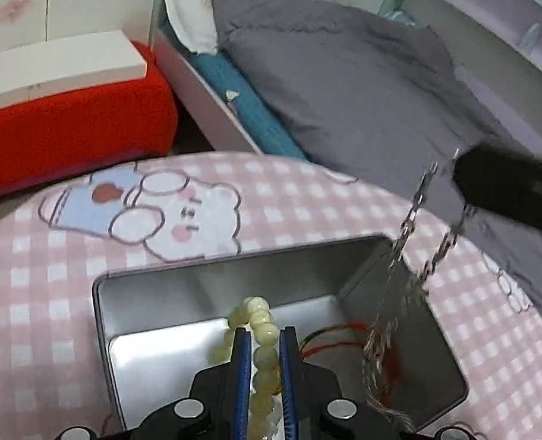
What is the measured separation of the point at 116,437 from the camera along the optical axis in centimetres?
6.7

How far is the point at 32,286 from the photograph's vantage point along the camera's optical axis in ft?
0.564

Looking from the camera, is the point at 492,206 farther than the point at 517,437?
No

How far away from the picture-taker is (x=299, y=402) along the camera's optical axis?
0.081 m

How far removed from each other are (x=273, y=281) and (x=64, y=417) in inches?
4.92

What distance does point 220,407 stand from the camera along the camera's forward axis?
79mm

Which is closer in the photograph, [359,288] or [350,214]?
[359,288]

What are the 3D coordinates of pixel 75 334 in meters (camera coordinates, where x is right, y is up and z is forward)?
(-0.101, -0.058, 0.165)

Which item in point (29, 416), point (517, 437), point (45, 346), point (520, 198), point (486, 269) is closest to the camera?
point (520, 198)

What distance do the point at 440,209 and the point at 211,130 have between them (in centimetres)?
60.3

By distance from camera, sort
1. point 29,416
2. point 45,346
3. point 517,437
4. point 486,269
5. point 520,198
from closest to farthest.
point 520,198 < point 29,416 < point 45,346 < point 517,437 < point 486,269

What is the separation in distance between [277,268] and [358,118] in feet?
2.394

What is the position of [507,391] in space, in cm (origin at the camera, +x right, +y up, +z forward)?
(18.5, -12.8, 21.8)

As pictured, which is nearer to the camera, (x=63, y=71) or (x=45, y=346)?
(x=45, y=346)

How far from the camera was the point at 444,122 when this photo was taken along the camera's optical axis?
3.137ft

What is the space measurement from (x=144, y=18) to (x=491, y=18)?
1.382m

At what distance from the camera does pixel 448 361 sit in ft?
0.476

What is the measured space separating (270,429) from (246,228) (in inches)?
5.48

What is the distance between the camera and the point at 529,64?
1.135 m

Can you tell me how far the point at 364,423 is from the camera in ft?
0.228

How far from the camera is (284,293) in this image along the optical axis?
19.6 centimetres

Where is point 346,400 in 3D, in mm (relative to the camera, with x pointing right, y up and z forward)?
(18, -42, 77)

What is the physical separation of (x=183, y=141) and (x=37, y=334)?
1148 millimetres
